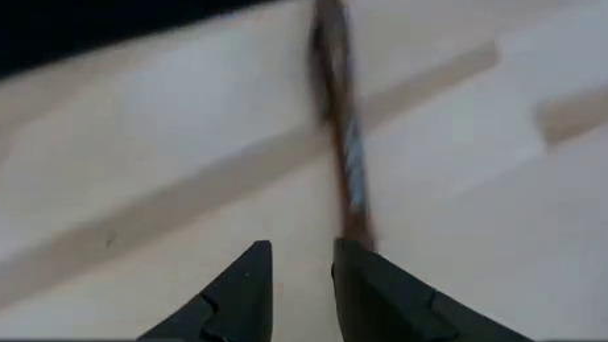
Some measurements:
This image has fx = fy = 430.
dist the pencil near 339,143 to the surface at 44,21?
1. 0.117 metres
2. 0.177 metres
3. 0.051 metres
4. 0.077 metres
1.
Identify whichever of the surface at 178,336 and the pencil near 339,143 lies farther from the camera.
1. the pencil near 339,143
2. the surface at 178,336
1.
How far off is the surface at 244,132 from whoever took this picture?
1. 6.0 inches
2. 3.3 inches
1.
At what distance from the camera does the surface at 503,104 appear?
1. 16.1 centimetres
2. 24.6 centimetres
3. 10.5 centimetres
1.
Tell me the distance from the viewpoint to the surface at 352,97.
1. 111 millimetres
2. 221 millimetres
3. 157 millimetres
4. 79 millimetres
3.
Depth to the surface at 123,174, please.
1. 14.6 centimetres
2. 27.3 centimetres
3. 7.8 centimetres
1.
